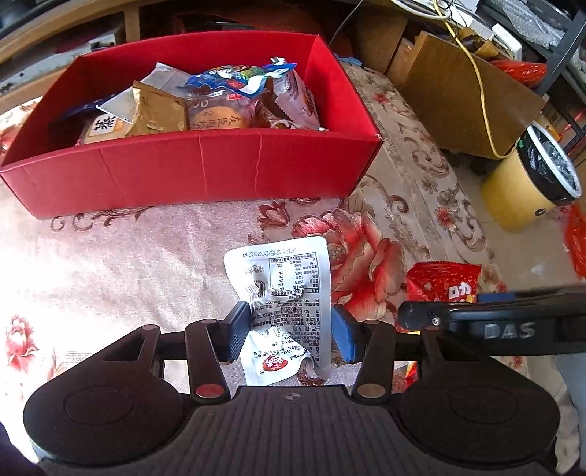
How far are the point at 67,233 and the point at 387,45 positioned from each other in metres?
0.55

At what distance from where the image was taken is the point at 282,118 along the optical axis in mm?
214

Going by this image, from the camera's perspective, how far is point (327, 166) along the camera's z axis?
0.18 meters

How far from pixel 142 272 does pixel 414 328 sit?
0.18 metres

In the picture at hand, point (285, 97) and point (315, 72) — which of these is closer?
point (285, 97)

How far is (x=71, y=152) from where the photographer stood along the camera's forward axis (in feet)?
0.39

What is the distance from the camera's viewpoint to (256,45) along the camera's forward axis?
23.7 cm

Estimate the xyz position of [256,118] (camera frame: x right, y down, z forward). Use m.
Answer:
(-0.029, -0.103, 0.201)

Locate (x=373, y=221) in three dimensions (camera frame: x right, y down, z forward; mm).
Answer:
(67, -21, 219)

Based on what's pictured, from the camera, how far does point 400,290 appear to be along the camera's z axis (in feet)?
0.65

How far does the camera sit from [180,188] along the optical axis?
0.576 feet

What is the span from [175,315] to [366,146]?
0.539 ft

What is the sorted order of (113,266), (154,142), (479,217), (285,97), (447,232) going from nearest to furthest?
(154,142)
(113,266)
(285,97)
(447,232)
(479,217)

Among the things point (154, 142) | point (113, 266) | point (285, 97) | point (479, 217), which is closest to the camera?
point (154, 142)

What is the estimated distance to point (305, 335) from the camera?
0.479 ft

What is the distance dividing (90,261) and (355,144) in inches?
7.97

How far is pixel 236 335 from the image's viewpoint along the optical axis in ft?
0.37

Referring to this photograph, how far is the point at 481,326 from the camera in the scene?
0.10 m

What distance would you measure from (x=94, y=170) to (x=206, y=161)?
0.255 feet

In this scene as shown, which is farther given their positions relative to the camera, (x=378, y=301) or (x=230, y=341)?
(x=378, y=301)

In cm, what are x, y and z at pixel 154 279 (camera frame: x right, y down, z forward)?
(-9.3, 2.2, 16.7)

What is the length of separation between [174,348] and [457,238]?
0.25 metres
